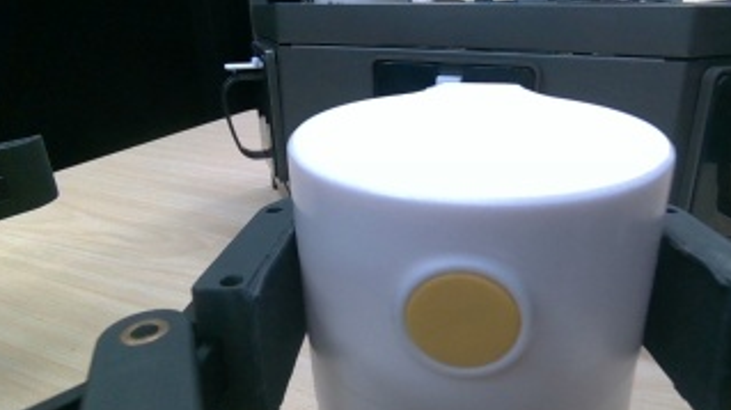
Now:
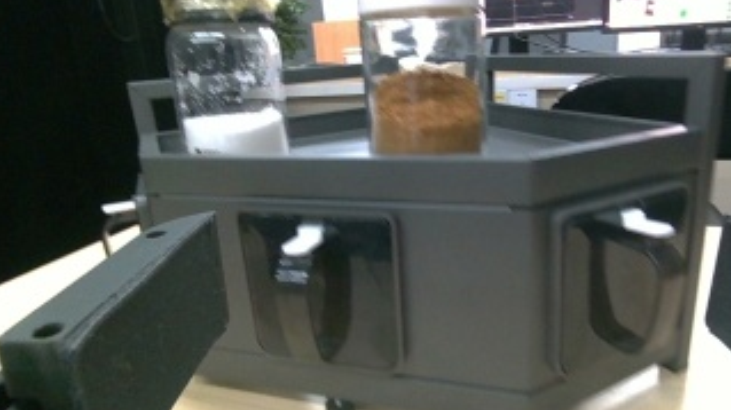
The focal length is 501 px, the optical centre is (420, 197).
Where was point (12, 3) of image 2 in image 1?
out of view
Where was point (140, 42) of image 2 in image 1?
out of view
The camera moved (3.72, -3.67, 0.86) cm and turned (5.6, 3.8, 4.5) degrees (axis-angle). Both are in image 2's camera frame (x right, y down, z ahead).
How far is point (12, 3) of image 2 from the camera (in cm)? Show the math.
Same point in image 1: out of view, so can't triangulate
Depth ≈ 128.3 cm
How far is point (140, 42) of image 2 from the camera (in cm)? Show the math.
Same point in image 1: out of view, so can't triangulate
Depth ≈ 145.1 cm
